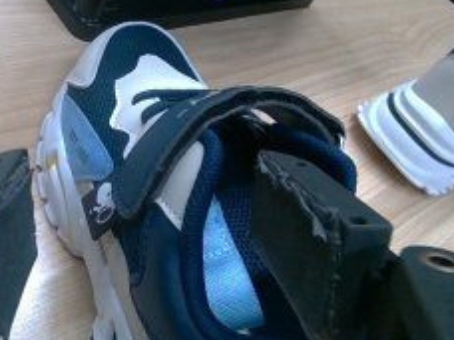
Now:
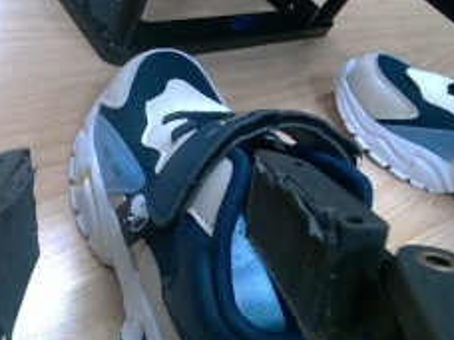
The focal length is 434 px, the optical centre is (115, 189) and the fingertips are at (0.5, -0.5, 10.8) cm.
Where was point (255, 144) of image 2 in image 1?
[231, 124]
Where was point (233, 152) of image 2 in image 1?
[205, 134]
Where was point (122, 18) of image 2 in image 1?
out of view
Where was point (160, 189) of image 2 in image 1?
[126, 177]
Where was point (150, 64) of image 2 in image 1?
[120, 39]
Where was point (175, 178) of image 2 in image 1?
[142, 165]
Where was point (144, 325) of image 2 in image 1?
[114, 323]
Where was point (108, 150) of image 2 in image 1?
[75, 133]
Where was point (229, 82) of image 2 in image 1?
[209, 57]
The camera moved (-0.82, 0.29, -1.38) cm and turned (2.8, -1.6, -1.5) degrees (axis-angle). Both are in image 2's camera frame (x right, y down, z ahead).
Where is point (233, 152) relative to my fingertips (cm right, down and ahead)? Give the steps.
Match in image 1: (205, 134)
Lens distortion: small
Corrected for the turn = (205, 134) rotated by (-2.8, 1.6, 1.5) degrees = (218, 158)
Shift in x = 218 - 233 = -15 px
Pixels from centre = 218 - 115 = 103 px
Depth = (focal length * move right - pixels from centre * move ahead) / shift = (434 * (-0.82) - 103 * (-1.38)) / (-15) = (-355.88 - (-142.14)) / (-15) = -213.74 / (-15) = 14.2 cm
Right of the camera = (x - centre x) * depth / focal length = (233 - 115) * 14.2 / 434 = 3.9 cm
Down from the camera = (y - centre y) * depth / focal length = (152 - 189) * 14.2 / 434 = -1.2 cm
From the fingertips = (right, down, depth) - fingertips = (3.9, -1.2, 14.2) - (0.5, -0.5, 10.8) = (3.4, -0.7, 3.4) cm
Would the fingertips close on that exact spot? no
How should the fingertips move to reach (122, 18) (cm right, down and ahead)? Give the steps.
Match in image 1: out of view, so can't triangulate
Depth ~ 27.7 cm
Right of the camera = (x - centre x) * depth / focal length = (122 - 115) * 27.7 / 434 = 0.4 cm
Down from the camera = (y - centre y) * depth / focal length = (18 - 189) * 27.7 / 434 = -10.9 cm
From the fingertips = (right, down, depth) - fingertips = (0.4, -10.9, 27.7) - (0.5, -0.5, 10.8) = (-0.1, -10.4, 16.9) cm
Would the fingertips close on that exact spot? no
